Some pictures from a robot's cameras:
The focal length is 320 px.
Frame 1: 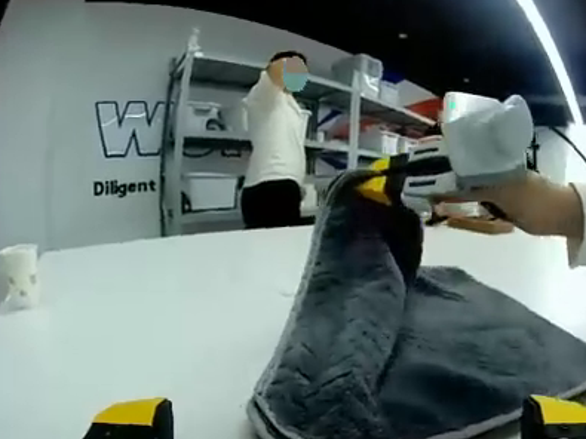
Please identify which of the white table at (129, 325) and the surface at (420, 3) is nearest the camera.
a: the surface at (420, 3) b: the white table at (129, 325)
b
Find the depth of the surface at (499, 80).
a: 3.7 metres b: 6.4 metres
a
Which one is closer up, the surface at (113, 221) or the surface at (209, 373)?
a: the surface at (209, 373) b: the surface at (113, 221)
a
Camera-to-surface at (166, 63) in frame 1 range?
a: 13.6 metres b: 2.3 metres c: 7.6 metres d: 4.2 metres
b
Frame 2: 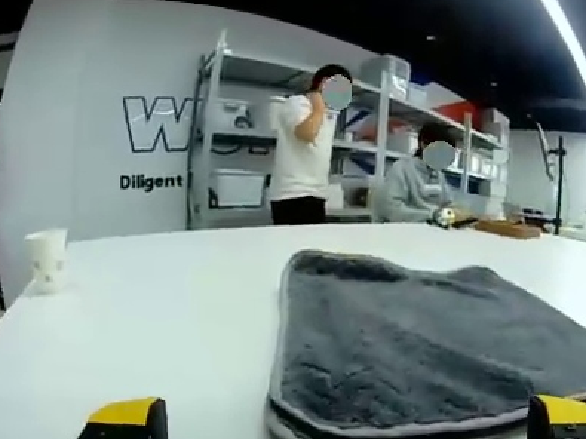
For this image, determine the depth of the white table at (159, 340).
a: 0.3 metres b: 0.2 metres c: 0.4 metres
a
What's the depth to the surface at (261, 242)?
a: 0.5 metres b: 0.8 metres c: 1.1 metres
b
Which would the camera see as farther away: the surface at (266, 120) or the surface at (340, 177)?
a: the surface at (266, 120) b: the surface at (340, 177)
b
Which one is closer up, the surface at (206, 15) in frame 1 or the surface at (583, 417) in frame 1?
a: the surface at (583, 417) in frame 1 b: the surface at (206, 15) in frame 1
a
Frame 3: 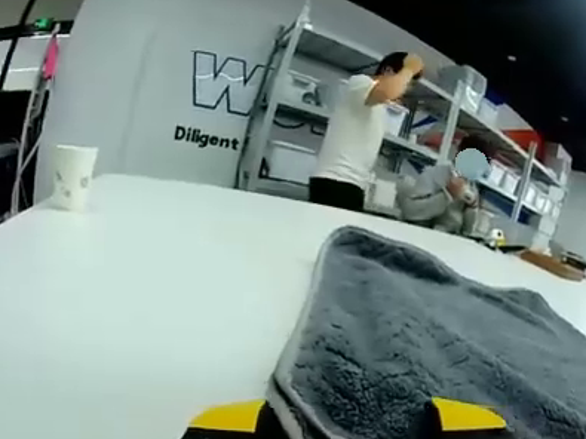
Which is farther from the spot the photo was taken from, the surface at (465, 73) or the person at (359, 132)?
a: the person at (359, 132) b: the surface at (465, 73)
b
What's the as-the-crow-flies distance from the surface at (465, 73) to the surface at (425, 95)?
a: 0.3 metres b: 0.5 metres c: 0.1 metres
b
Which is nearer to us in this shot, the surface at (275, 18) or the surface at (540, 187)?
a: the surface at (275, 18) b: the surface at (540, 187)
a
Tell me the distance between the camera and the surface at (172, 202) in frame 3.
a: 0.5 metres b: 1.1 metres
a
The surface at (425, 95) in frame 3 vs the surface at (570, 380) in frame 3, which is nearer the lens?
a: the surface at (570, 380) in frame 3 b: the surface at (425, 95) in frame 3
a
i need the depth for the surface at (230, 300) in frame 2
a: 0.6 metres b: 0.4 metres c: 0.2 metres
b
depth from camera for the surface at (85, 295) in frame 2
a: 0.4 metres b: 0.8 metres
a
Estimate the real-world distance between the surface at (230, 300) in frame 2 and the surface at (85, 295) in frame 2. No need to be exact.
0.2 metres.
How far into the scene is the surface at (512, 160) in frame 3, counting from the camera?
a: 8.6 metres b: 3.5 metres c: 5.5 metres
b
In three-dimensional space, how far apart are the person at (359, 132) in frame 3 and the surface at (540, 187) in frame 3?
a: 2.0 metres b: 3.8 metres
b
